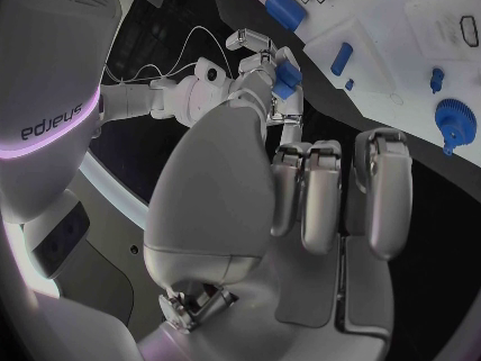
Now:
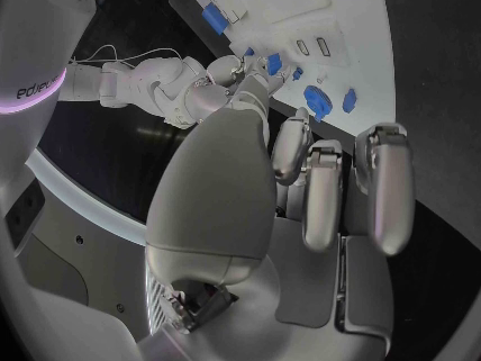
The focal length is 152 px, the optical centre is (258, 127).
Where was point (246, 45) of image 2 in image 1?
[338, 42]
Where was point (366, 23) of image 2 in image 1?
out of view
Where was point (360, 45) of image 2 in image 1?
out of view
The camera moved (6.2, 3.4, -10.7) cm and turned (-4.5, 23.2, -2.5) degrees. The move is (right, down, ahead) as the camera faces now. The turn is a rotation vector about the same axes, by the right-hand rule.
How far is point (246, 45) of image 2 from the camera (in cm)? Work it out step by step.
In image 1: (338, 42)
Lens distortion: too large to triangulate
Estimated depth: about 31.3 cm
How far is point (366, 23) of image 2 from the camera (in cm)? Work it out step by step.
In image 1: out of view, so can't triangulate
Estimated depth: about 10.2 cm
